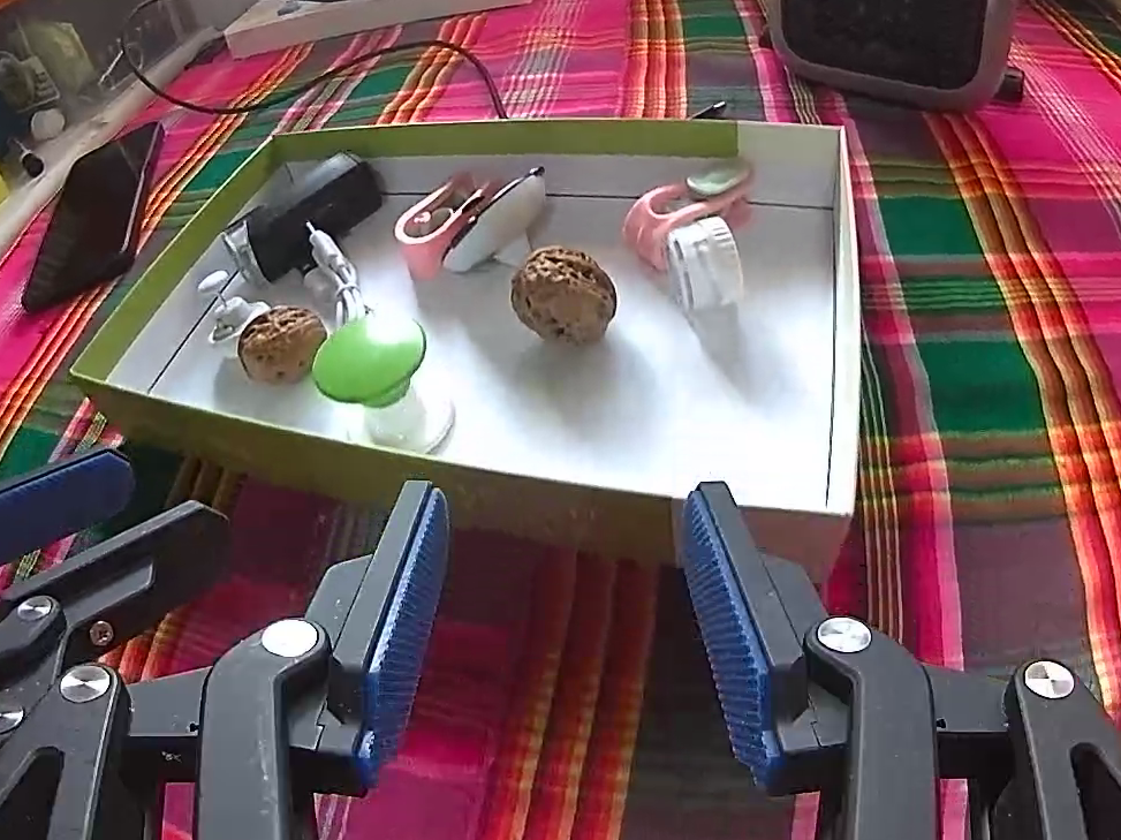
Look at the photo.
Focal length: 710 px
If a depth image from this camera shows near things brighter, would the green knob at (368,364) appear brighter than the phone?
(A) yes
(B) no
(A)
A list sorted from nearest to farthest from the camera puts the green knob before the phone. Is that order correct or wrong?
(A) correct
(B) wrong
(A)
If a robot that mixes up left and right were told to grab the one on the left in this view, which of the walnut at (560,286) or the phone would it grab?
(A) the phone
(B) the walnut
(B)
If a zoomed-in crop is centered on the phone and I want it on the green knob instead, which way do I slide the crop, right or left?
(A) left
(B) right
(B)
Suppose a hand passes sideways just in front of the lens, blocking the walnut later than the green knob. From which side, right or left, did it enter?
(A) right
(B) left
(B)
